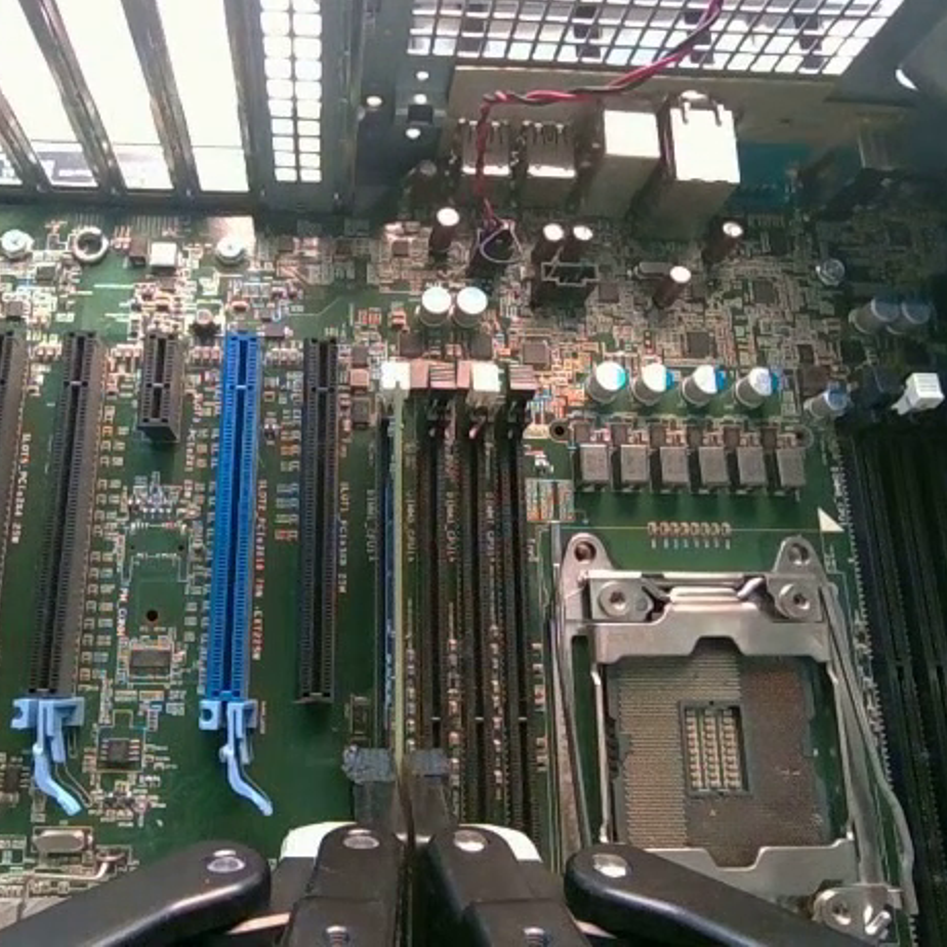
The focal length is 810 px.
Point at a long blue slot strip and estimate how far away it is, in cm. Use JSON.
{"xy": [224, 710], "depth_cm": 18.3}
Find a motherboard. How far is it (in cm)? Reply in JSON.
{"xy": [224, 525], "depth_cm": 19.7}
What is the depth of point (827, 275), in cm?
23.1
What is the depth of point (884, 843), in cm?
18.8
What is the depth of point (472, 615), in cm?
20.0
